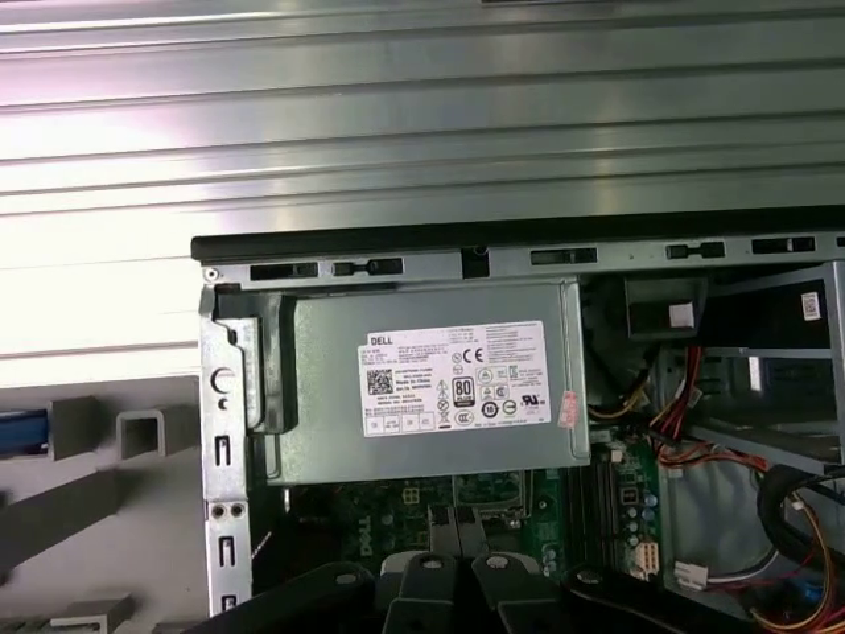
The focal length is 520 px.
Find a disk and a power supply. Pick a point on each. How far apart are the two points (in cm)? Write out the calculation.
Disk: at (20, 431), depth ~ 30.4 cm
Power supply: at (436, 383), depth ~ 21.6 cm
Difference in the image plane ~ 24.6 cm
Depth difference = 30.4 - 21.6 = 8.8 cm
Distance = sqrt(difference in the image plane**2 + depth difference**2) = sqrt(24.6**2 + 8.8**2) = 26.1 cm
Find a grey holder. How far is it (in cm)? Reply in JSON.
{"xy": [67, 502], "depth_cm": 30.6}
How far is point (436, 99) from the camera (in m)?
0.384
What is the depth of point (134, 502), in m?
0.359
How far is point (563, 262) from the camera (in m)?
0.211
